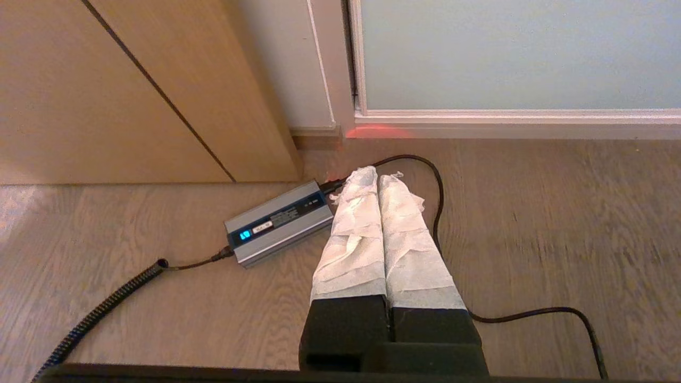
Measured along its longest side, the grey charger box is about 9 inches.
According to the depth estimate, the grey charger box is 30 inches from the camera.
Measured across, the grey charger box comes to 4 inches.
